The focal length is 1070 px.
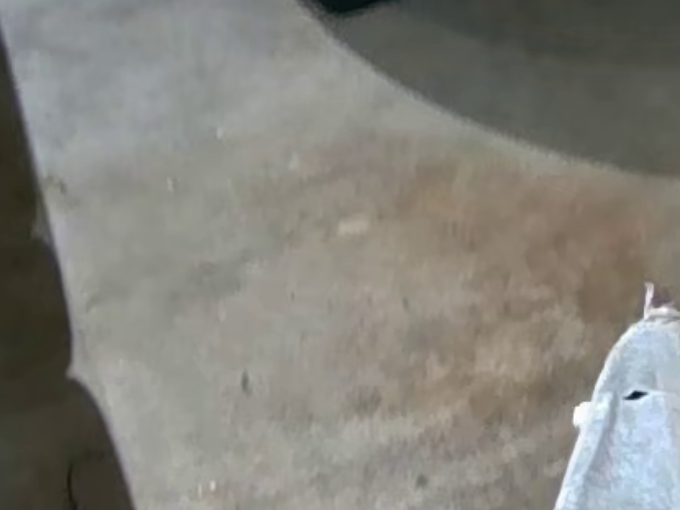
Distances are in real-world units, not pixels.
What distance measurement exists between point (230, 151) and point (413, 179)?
0.561ft

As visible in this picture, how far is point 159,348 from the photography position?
2.955 feet

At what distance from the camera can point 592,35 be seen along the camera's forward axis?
1.051 meters

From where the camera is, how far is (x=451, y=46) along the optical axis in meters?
1.069

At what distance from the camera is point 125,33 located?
3.763 ft

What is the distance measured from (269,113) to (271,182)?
0.278ft

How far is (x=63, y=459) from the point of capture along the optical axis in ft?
2.788

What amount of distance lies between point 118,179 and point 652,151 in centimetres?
47.6

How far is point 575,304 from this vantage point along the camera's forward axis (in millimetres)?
856

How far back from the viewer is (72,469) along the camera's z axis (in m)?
0.842

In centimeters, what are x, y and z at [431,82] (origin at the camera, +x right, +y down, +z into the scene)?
(9.1, -16.0, 104.1)

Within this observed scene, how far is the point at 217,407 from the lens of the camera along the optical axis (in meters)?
0.856

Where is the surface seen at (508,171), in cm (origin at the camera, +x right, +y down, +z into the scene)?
(15.2, -7.4, 95.6)

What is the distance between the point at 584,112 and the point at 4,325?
0.529 meters

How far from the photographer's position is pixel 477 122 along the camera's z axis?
3.286ft

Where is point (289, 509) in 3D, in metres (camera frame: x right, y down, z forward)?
(-0.036, 0.187, 0.789)
